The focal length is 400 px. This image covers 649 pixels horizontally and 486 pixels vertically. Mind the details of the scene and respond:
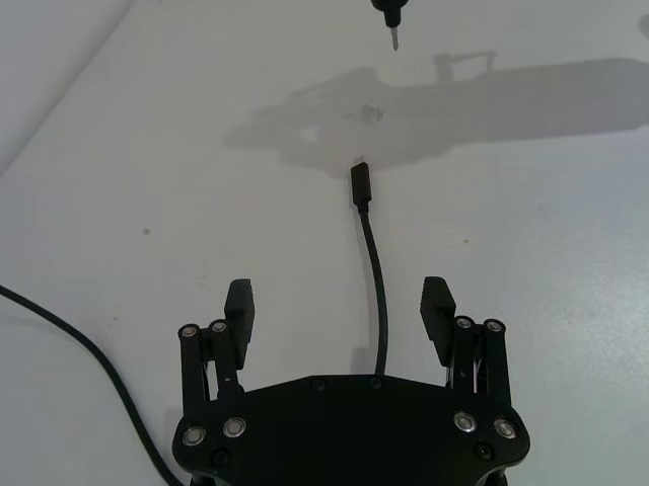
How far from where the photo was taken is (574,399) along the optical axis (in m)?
0.19

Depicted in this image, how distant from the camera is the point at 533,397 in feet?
0.65

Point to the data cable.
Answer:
(373,253)

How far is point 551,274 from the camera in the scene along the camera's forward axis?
0.727ft

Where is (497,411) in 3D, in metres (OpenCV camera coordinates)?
(0.046, 0.045, 0.106)

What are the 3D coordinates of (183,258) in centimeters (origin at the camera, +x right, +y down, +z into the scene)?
(-9.9, 1.0, 28.2)

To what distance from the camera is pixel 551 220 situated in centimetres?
23.5

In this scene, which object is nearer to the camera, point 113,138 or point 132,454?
point 132,454

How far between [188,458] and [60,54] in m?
0.48

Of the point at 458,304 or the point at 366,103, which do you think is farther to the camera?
the point at 366,103

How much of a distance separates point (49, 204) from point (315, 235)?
0.23 m

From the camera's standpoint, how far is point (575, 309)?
211 mm

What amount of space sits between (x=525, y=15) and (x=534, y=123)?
11.4 centimetres

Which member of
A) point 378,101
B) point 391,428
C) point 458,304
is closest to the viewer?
point 391,428

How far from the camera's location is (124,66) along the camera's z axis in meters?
0.39

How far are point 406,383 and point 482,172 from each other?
186mm

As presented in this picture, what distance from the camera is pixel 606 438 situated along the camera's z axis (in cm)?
18.5

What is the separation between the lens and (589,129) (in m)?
0.26
